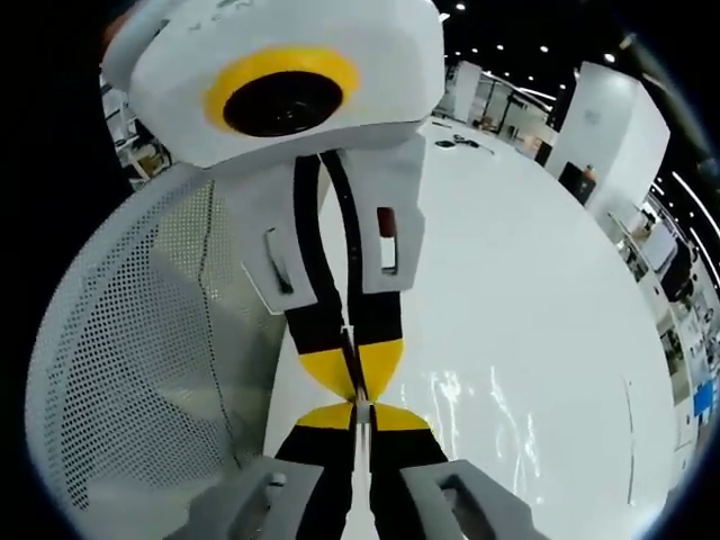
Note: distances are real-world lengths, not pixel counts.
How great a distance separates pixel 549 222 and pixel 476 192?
247mm

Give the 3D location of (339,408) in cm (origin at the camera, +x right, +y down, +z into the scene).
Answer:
(-1.0, 5.3, 9.4)

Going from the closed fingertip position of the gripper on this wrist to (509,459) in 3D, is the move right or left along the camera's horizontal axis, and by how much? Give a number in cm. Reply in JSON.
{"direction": "right", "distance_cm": 13.0}

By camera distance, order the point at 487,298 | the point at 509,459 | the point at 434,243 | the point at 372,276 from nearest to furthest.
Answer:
the point at 372,276 → the point at 509,459 → the point at 487,298 → the point at 434,243

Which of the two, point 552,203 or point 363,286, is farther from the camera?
point 552,203

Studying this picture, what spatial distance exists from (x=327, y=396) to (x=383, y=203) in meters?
0.16

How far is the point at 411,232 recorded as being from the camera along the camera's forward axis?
0.278 feet

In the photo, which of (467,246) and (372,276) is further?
(467,246)

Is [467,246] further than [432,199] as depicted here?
No

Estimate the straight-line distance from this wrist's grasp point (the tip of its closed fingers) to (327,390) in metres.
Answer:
0.07

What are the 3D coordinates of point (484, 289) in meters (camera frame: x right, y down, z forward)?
(0.158, 0.001, 0.276)

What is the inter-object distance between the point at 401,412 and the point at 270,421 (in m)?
0.12

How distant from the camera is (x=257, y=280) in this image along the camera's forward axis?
8.8 cm

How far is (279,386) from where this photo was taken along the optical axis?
17.7cm

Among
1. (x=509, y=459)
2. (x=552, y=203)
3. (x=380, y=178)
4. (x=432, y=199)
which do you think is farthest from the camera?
(x=552, y=203)

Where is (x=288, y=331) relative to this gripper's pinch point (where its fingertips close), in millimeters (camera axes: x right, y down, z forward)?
(-78, -16, 81)

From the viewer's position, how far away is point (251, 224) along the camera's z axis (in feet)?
0.25

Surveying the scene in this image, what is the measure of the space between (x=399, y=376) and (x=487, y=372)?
9.6 centimetres

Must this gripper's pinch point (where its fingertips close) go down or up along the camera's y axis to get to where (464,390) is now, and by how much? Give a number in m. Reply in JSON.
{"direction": "down", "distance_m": 0.041}

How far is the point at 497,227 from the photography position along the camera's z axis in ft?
1.24

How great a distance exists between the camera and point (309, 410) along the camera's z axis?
17.0cm

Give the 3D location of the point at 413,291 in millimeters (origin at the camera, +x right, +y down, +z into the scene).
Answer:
(57, 3, 257)

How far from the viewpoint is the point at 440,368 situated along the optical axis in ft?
0.68

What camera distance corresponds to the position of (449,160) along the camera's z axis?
0.57 meters

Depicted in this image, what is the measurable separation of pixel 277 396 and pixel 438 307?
184mm

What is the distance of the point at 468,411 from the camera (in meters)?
0.18

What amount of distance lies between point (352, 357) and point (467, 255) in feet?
0.87
